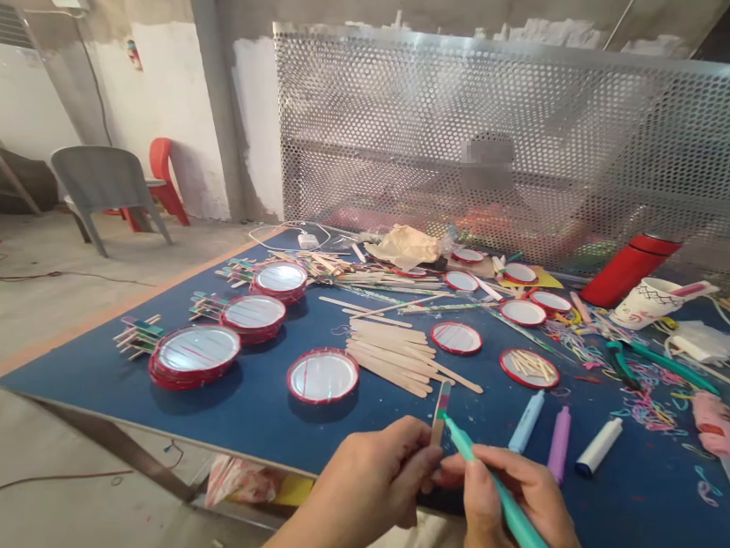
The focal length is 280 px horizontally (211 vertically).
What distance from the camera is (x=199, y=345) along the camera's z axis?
0.300m

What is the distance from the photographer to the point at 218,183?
93.37 inches

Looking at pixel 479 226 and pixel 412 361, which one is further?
pixel 479 226

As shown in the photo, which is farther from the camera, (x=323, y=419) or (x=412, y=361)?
(x=412, y=361)

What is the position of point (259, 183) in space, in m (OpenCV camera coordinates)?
(-0.887, -1.018, 2.381)

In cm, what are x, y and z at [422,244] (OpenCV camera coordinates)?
(12.1, -8.2, 57.3)

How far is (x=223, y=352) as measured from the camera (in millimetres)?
294

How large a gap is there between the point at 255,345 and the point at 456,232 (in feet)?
1.745

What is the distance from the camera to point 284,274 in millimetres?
414

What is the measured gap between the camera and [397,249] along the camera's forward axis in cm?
61.1

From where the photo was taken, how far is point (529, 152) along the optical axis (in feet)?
10.427

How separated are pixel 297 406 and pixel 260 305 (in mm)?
166

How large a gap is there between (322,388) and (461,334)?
22.7 centimetres

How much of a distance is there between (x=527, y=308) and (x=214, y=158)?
100.26 inches

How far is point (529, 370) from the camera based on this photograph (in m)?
0.358

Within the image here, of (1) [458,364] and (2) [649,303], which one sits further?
(2) [649,303]

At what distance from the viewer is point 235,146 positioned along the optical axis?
217.9 cm

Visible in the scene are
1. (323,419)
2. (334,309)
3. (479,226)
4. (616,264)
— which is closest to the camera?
(323,419)

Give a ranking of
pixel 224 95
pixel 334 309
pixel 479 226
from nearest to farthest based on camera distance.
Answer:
1. pixel 334 309
2. pixel 479 226
3. pixel 224 95

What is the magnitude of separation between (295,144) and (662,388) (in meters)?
0.838

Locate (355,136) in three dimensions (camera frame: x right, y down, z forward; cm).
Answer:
(-17.4, -372.9, 564.8)

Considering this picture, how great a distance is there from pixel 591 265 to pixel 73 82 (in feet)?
10.328

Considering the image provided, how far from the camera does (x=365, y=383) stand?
0.318 meters
